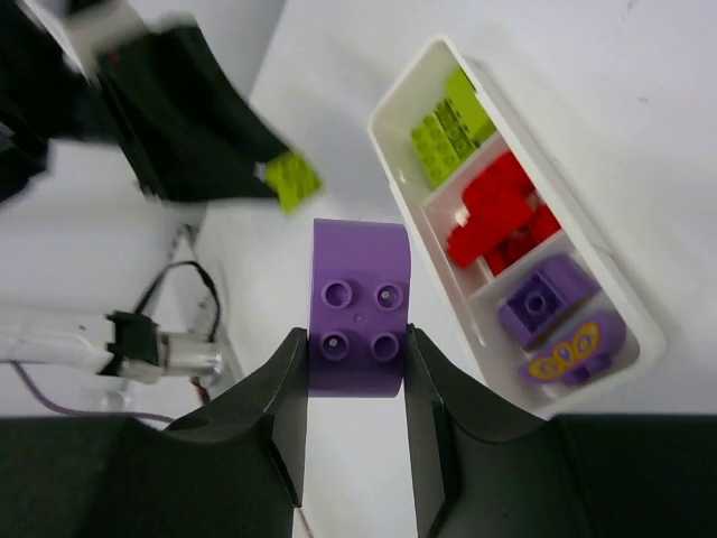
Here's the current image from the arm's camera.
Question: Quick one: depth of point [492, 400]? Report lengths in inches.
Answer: 3.3in or so.

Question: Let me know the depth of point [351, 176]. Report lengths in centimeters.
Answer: Point [351, 176] sits about 49.1cm away.

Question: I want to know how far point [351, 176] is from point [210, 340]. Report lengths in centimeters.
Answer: Close to 36.1cm.

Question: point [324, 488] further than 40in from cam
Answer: no

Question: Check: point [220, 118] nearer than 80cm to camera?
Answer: yes

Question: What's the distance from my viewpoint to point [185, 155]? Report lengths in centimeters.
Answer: Somewhere near 28.5cm.

